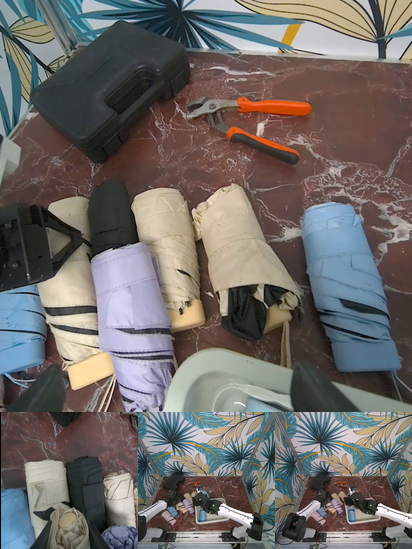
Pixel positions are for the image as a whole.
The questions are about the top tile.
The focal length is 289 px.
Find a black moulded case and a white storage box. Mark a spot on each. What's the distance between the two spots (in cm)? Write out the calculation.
Black moulded case: at (109, 93), depth ≈ 46.6 cm
White storage box: at (189, 378), depth ≈ 17.9 cm
Gap in the image plane ≈ 30.0 cm
Depth gap = 46.6 - 17.9 = 28.7 cm
Straight-line distance = √(gap in the image plane² + depth gap²) = √(30.0² + 28.7²) = 41.5 cm
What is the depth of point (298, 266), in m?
0.340
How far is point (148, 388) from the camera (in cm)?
27.4
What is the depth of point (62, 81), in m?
0.503
